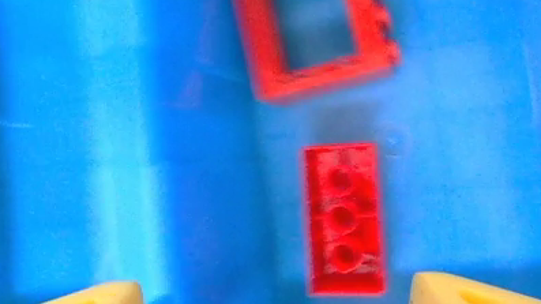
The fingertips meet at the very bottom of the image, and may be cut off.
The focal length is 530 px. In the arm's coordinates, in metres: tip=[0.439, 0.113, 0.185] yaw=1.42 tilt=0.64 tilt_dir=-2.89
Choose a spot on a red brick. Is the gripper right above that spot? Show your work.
Red brick: at (345, 220)
Spot straight below the gripper: (369, 226)
Error right in the picture ≈ -0.010 m
Error up in the picture ≈ 0.002 m
Picture right, in the arm's axes = (cos(yaw), sin(yaw)) = (cos(1.42), sin(1.42)) = (0.150, 0.989)
Picture up, in the arm's axes = (-sin(yaw), cos(yaw)) = (-0.989, 0.150)
Move = error right × picture right + error up × picture up = -0.010 × (0.150, 0.989) + 0.002 × (-0.989, 0.150) = (-0.003, -0.010) m
Target = tip + move = (0.439, 0.113) + (-0.003, -0.010) = (0.436, 0.103) m
Length of the move = √((-0.003)² + (-0.010)²) = 0.010 m
Lined up (within 0.02 m)? 0.010 < 0.02, so yes
